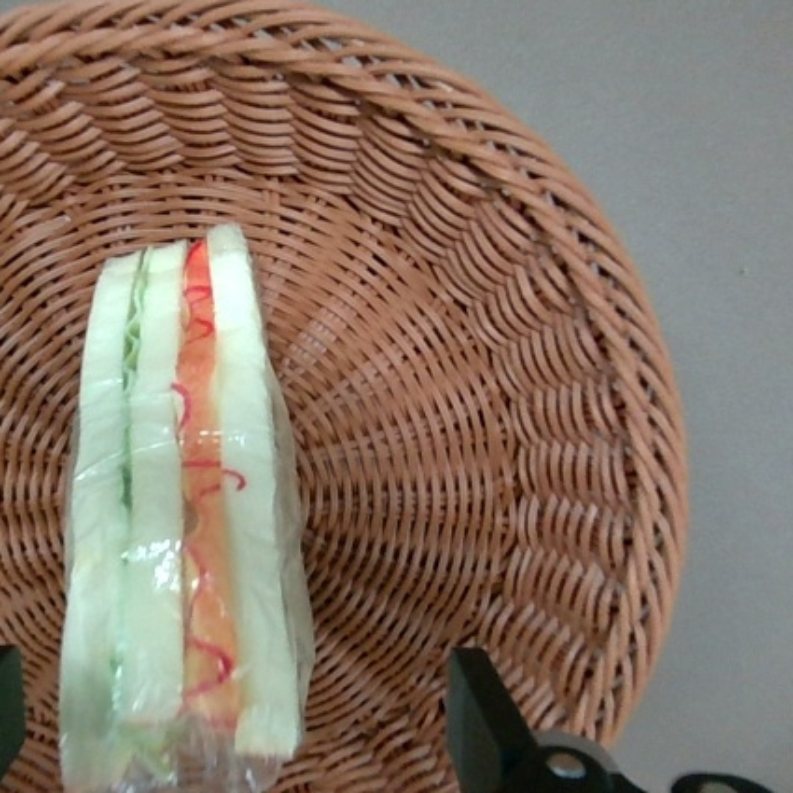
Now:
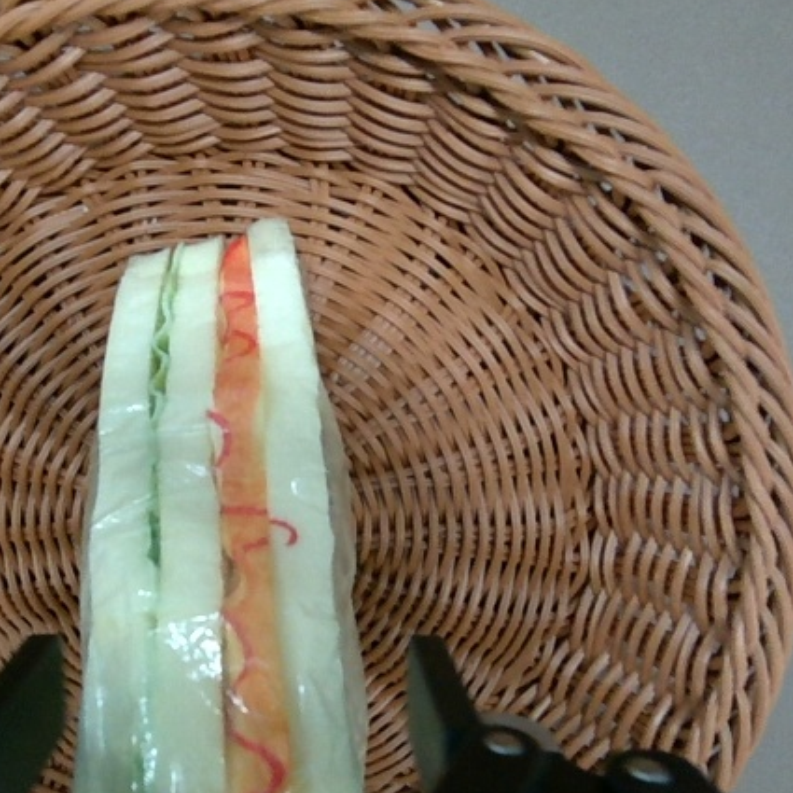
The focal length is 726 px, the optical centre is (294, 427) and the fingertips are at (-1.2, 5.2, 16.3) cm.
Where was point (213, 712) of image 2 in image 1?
[173, 617]
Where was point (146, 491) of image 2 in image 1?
[119, 448]
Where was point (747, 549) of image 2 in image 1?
[635, 499]
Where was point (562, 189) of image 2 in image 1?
[471, 196]
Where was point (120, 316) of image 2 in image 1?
[97, 308]
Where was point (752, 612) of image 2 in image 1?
[642, 554]
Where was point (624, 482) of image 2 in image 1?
[541, 450]
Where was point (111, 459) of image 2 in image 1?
[90, 425]
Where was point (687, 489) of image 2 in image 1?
[590, 452]
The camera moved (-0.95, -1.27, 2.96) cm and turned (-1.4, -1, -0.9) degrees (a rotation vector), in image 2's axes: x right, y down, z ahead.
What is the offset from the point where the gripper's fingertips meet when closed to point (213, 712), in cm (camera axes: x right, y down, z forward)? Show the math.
Match in image 1: (173, 617)
Lens distortion: small
Corrected for the turn = (173, 617) rotated by (1.4, 1, 0.9) degrees = (184, 596)
Shift in y = 596 - 712 = -116 px
Pixels from centre = 596 - 427 = 169 px
Depth = (focal length * move down - pixels from centre * move ahead) / shift = (726 * (-1.27) - 169 * 2.96) / (-116) = (-922.02 - 500.24) / (-116) = -1422.26 / (-116) = 12.3 cm
Right of the camera = (x - centre x) * depth / focal length = (213 - 294) * 12.3 / 726 = -1.4 cm
Down from the camera = (y - centre y) * depth / focal length = (712 - 427) * 12.3 / 726 = 4.8 cm
From the fingertips = (right, down, depth) - fingertips = (-1.4, 4.8, 12.3) - (-1.2, 5.2, 16.3) = (-0.2, -0.4, -4.0) cm
Would the fingertips close on that exact spot? maybe
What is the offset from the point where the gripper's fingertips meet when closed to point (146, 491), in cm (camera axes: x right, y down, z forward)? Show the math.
Match in image 1: (119, 448)
Lens distortion: small
Corrected for the turn = (119, 448) rotated by (1.4, 1, 0.9) degrees = (132, 428)
Shift in y = 428 - 491 = -63 px
Pixels from centre = 428 - 427 = 1 px
Depth = (focal length * move down - pixels from centre * move ahead) / shift = (726 * (-1.27) - 1 * 2.96) / (-63) = (-922.02 - 2.96) / (-63) = -924.98 / (-63) = 14.7 cm
Right of the camera = (x - centre x) * depth / focal length = (146 - 294) * 14.7 / 726 = -3.0 cm
Down from the camera = (y - centre y) * depth / focal length = (491 - 427) * 14.7 / 726 = 1.3 cm
From the fingertips = (right, down, depth) - fingertips = (-3.0, 1.3, 14.7) - (-1.2, 5.2, 16.3) = (-1.8, -3.9, -1.6) cm
Would the fingertips close on that exact spot? no
